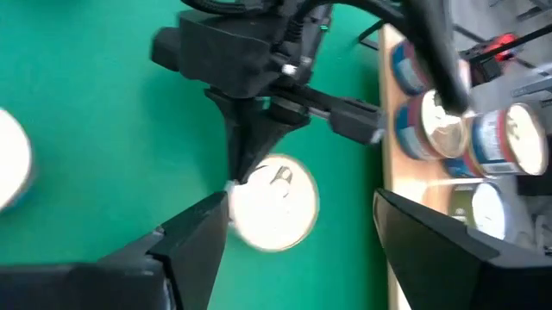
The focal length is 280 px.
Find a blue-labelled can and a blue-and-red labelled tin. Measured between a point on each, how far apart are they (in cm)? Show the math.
Blue-labelled can: at (429, 132), depth ≈ 31.6 cm
Blue-and-red labelled tin: at (509, 138), depth ≈ 31.2 cm
Offset across the image ≈ 8.8 cm
Depth offset = 31.6 − 31.2 = 0.4 cm
Distance = √(offset across the image² + depth offset²) = √(8.8² + 0.4²) = 8.8 cm
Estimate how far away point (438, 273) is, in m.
0.072
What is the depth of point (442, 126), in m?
0.327
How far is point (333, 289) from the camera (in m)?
0.321
